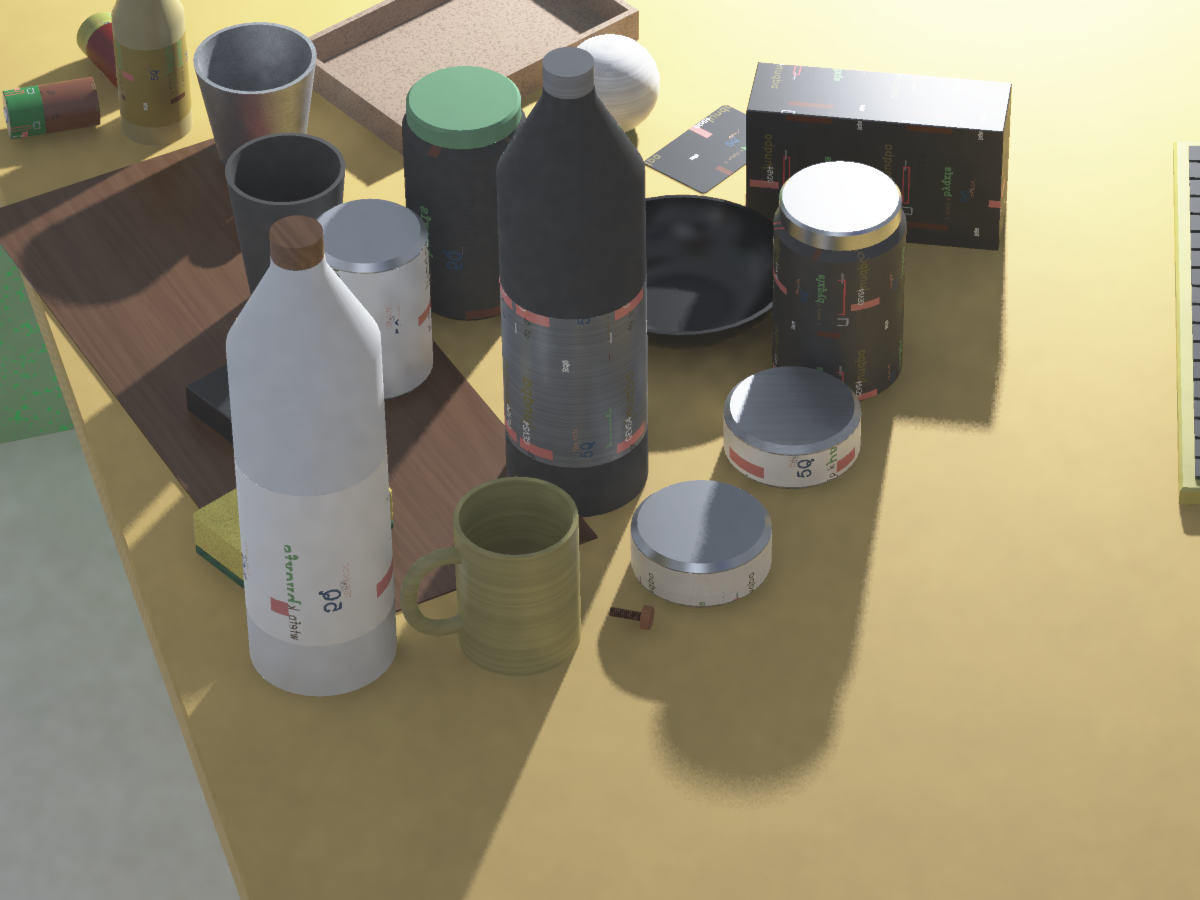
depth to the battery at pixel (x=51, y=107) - 3.44 m
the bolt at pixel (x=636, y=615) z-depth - 3.07 m
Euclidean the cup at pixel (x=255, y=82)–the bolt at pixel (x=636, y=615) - 0.57 m
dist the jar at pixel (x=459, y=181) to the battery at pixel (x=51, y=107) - 0.36 m
